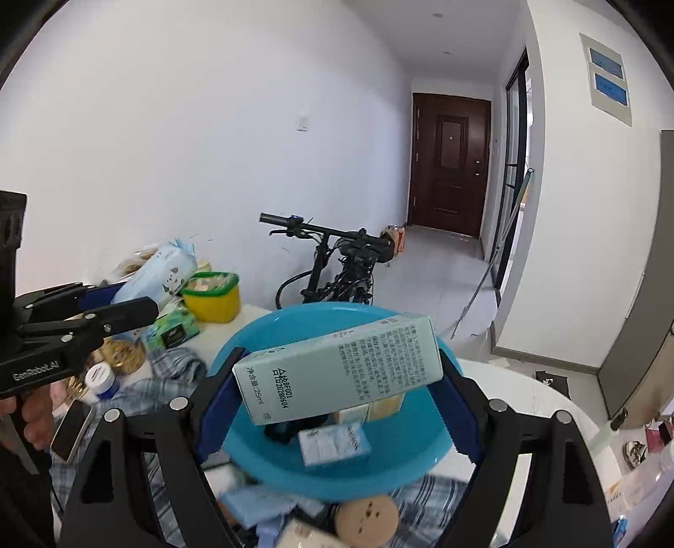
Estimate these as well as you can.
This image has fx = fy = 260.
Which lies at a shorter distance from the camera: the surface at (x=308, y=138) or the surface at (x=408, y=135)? The surface at (x=308, y=138)
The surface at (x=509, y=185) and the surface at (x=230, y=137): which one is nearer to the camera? The surface at (x=230, y=137)
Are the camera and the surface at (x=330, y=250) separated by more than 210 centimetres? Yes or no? No
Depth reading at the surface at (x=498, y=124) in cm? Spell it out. Two hundred thirty-one centimetres
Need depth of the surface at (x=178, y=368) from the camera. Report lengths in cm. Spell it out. Thirty-eight centimetres
